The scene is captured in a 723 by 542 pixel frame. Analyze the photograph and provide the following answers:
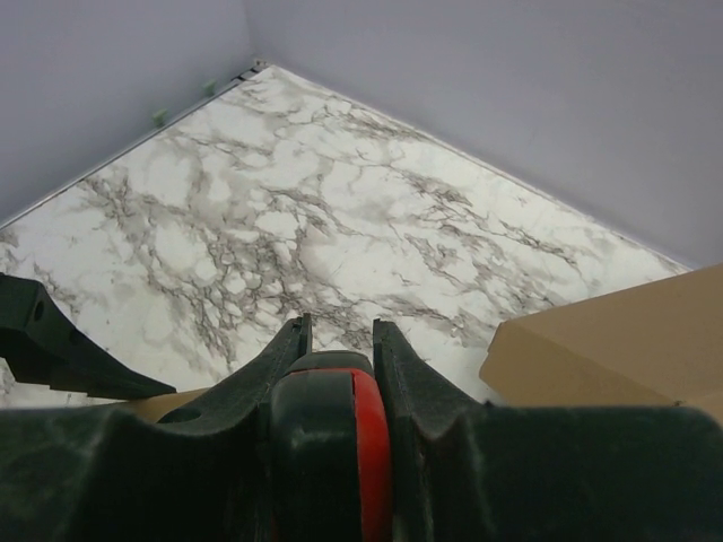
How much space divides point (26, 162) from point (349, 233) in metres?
0.445

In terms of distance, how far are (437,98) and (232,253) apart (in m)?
0.346

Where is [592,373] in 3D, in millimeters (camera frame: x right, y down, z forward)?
(146, 64, 283)

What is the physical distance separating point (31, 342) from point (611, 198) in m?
0.577

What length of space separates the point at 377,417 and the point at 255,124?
65.4 centimetres

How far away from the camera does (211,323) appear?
0.474 meters

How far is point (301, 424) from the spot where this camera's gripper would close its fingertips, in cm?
7.2

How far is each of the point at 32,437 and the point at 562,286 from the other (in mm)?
529

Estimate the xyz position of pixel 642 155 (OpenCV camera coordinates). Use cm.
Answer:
(30.3, -13.0, 47.9)

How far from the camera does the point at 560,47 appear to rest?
460mm

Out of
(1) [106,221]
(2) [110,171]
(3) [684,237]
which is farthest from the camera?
(2) [110,171]

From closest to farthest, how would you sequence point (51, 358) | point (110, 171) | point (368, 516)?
point (368, 516)
point (51, 358)
point (110, 171)

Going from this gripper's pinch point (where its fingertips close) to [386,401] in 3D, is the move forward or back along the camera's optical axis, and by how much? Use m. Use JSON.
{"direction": "back", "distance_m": 0.060}

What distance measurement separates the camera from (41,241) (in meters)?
0.539

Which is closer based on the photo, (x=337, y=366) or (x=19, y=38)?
(x=337, y=366)

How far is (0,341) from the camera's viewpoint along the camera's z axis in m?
0.168

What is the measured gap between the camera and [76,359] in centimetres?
19.7

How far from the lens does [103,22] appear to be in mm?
573

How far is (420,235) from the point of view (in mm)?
542

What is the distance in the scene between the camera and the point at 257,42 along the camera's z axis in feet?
2.524

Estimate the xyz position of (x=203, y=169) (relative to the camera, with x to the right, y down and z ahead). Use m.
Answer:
(-0.222, -0.144, 0.609)

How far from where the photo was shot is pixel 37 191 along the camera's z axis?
61.1 cm

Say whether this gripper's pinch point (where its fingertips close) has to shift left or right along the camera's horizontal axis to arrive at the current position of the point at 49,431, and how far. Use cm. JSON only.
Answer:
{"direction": "left", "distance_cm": 1.8}

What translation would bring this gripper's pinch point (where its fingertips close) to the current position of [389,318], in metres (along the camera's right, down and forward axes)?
(0.032, 0.029, 0.328)

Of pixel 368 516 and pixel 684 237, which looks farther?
pixel 684 237

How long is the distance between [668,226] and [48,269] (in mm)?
730

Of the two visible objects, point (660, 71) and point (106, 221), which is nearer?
point (660, 71)
